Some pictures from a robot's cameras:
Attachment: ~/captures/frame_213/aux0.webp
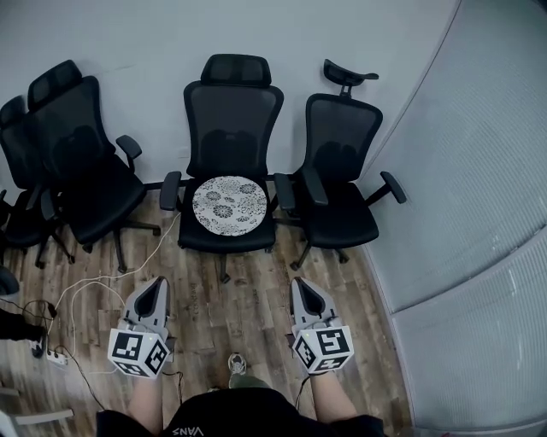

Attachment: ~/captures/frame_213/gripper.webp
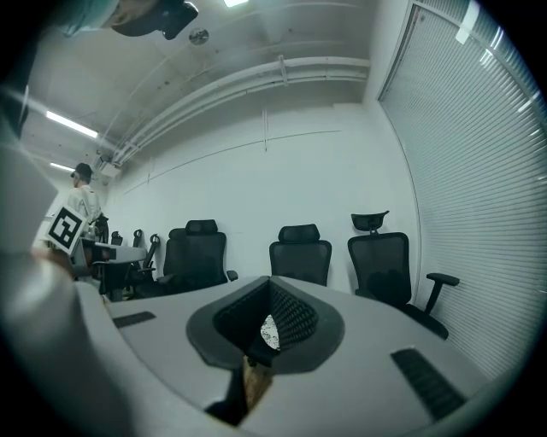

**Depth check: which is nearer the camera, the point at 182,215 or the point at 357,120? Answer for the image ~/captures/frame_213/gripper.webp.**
the point at 357,120

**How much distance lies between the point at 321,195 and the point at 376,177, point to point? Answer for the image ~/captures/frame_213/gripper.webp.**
approximately 0.63 meters

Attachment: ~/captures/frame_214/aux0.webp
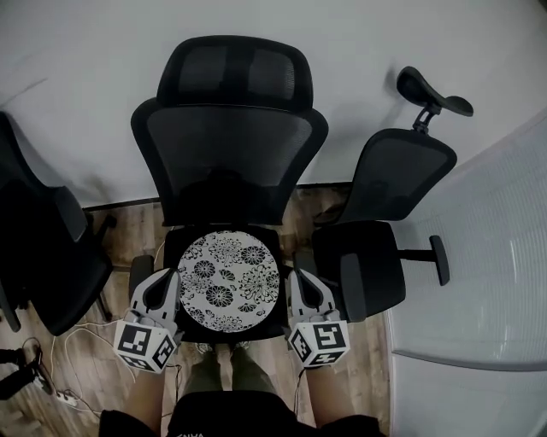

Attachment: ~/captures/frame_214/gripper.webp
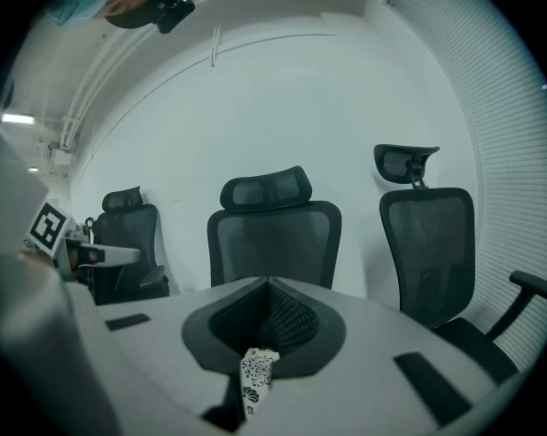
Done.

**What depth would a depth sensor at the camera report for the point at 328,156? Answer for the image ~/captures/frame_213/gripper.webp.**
approximately 1.21 meters

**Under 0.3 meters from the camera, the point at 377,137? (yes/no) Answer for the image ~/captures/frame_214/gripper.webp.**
no

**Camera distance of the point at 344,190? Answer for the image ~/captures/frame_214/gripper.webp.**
approximately 0.57 meters

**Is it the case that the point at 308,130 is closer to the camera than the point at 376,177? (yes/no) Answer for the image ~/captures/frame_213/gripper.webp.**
no

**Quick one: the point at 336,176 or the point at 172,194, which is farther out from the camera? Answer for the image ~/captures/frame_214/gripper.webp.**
the point at 172,194

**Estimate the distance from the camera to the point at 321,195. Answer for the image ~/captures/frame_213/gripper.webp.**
approximately 1.19 meters

